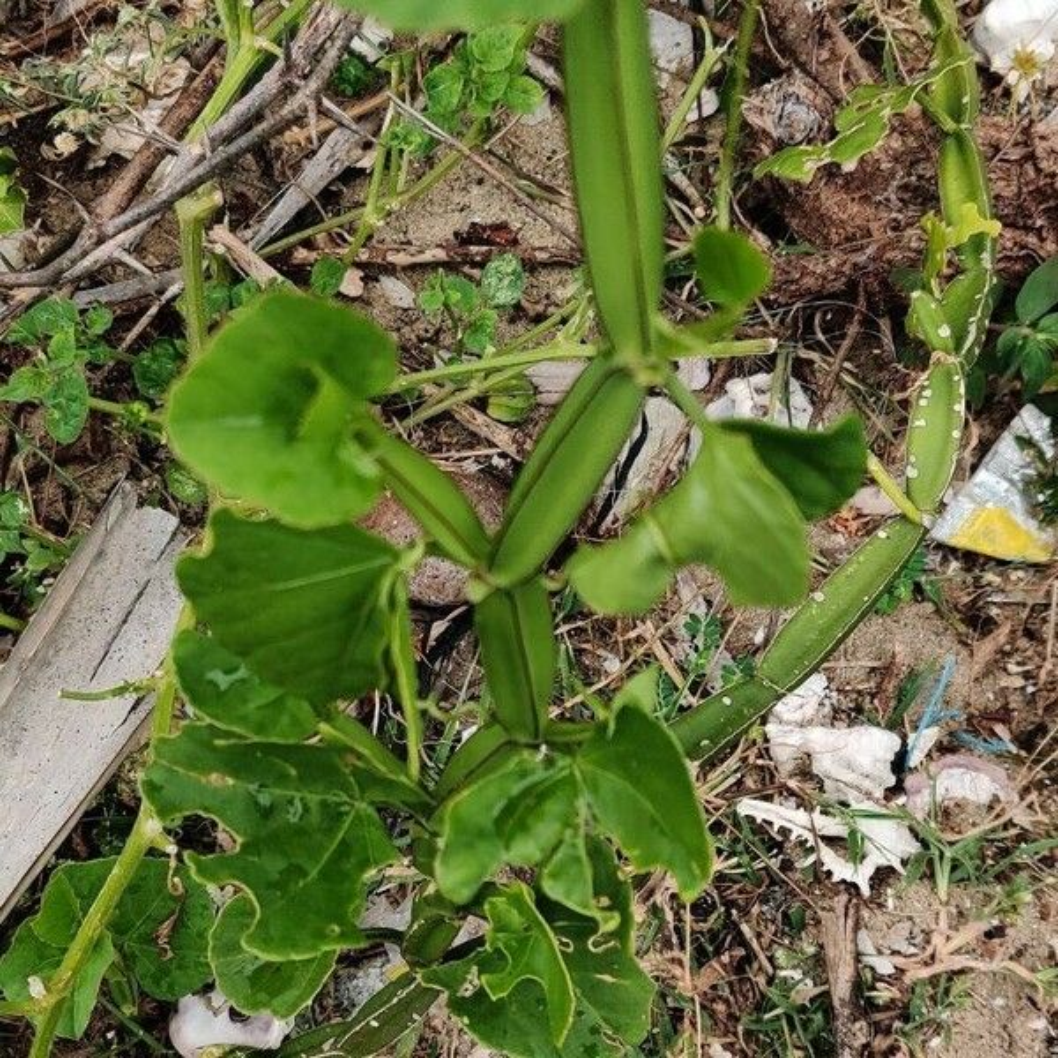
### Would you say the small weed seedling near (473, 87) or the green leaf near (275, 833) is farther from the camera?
small weed seedling

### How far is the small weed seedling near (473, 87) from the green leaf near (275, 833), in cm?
27.4

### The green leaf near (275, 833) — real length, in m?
0.070

